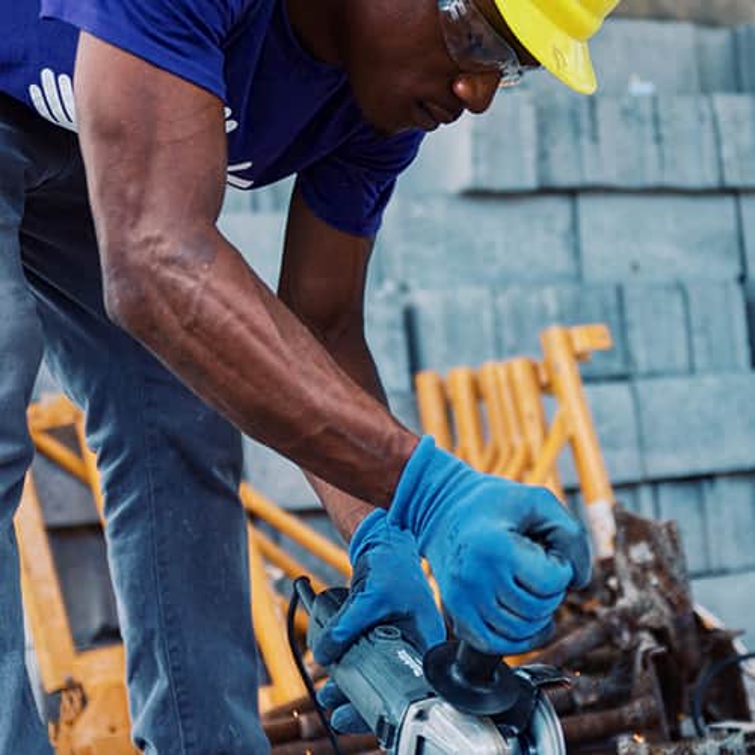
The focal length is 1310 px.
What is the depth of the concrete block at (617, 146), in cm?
450.8
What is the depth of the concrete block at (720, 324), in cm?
455.9
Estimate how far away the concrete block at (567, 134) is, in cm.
443.4
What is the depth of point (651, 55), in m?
4.750
